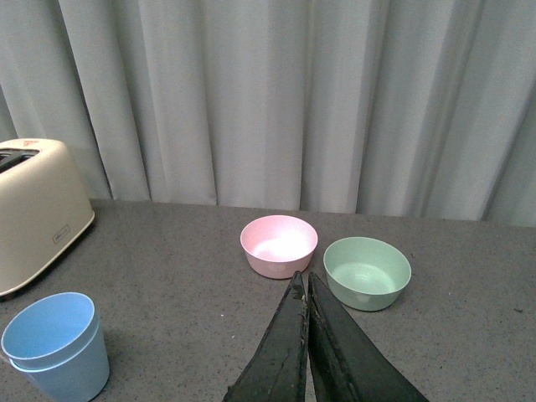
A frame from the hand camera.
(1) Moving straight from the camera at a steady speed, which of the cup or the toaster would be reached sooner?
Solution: the cup
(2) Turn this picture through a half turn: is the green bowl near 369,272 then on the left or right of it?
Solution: left
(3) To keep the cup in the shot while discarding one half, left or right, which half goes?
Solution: right
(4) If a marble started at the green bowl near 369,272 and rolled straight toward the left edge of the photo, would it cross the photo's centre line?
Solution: yes
